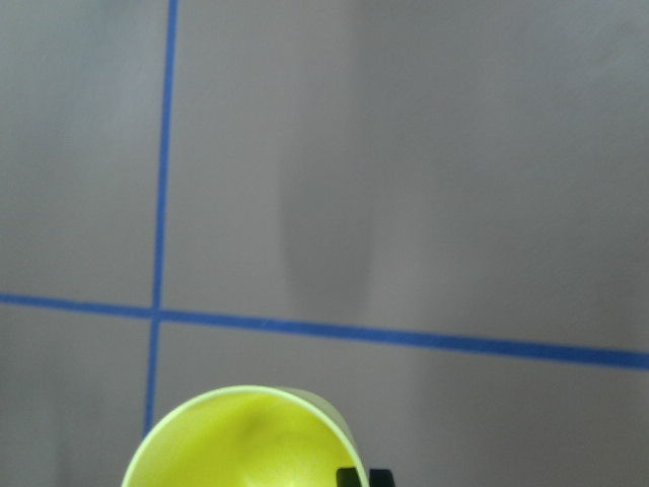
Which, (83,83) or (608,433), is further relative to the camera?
(83,83)

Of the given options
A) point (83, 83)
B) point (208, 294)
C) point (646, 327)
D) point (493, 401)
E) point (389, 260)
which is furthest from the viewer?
point (83, 83)

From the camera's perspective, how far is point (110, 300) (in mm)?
431

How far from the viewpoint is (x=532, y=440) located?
0.29 meters

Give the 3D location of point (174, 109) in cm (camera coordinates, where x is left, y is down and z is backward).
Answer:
(13.3, -11.8, -41.7)

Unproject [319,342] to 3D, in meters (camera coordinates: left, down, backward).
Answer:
(0.003, 0.075, -0.347)

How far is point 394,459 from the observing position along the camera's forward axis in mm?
319

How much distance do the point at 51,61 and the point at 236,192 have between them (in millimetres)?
280

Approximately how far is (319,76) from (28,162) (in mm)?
336

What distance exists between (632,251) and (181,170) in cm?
34.2

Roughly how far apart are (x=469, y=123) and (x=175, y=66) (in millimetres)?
265

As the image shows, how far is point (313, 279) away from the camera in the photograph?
0.35m

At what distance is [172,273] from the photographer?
405 millimetres

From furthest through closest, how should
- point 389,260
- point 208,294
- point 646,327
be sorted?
point 208,294 > point 389,260 > point 646,327

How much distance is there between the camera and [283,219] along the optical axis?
366 mm

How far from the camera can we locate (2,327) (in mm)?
487

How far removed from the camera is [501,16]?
312 millimetres

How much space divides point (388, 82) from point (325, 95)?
0.05 metres

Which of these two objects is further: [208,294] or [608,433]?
[208,294]

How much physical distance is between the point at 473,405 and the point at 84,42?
48.6cm

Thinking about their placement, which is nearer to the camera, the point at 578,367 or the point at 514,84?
the point at 578,367

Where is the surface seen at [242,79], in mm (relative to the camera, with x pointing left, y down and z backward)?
(68, -135, -391)

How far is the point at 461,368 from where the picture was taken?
30.6 cm
